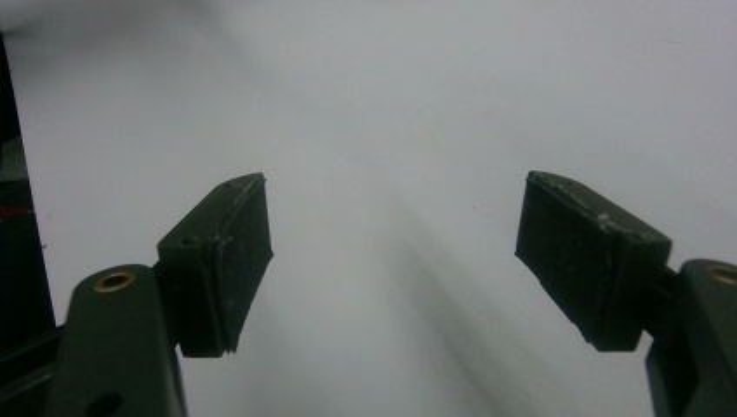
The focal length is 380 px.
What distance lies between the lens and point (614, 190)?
0.168 metres

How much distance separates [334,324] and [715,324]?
0.404 feet

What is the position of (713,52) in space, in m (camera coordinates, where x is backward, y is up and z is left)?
(-0.201, 0.083, -0.185)

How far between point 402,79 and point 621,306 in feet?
0.607

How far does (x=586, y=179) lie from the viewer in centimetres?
17.2

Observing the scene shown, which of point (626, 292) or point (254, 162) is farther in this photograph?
point (254, 162)

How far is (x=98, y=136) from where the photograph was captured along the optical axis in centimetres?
24.3

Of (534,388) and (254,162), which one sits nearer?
(534,388)

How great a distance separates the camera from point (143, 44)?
0.958ft

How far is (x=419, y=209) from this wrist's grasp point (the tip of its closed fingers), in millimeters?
68

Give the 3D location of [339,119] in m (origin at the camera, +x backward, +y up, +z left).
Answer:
(-0.217, 0.051, 0.016)

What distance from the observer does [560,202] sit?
84 mm

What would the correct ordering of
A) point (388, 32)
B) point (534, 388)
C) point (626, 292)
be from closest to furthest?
point (626, 292), point (534, 388), point (388, 32)

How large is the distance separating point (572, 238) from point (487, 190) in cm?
9.9

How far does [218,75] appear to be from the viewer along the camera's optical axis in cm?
25.6

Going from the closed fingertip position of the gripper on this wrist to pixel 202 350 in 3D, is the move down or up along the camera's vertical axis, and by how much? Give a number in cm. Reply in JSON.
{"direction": "down", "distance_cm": 2.1}

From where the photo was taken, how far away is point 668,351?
65 mm

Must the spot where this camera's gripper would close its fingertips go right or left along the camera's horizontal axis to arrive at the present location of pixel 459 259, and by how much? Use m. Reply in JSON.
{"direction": "right", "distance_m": 0.030}

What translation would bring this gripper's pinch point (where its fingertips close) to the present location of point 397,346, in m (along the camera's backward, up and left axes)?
(-0.034, -0.047, -0.003)

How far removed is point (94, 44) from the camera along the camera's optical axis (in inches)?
11.97

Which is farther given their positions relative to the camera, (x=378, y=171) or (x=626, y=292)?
(x=378, y=171)

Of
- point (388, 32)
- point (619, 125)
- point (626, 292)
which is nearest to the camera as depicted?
point (626, 292)

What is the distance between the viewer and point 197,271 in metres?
0.068

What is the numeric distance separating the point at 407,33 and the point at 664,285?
22.4 cm

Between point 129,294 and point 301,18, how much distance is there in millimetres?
265

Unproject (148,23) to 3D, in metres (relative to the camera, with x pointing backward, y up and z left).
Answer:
(-0.307, 0.152, 0.180)
